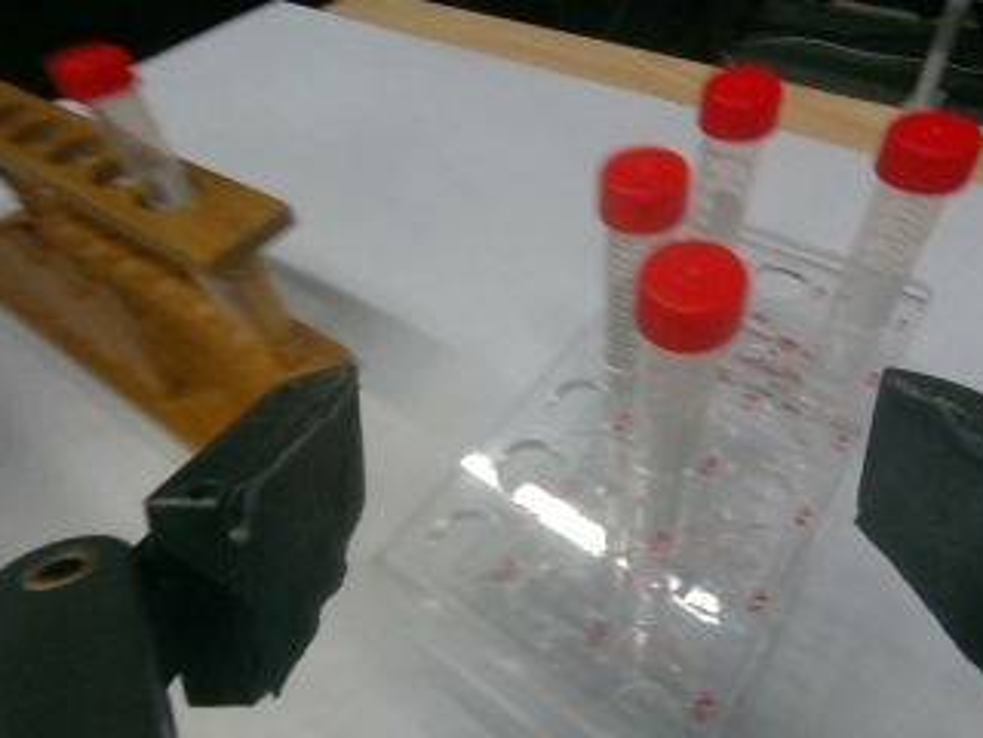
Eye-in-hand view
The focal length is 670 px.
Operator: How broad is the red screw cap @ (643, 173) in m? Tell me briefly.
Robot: The red screw cap @ (643, 173): about 0.019 m.
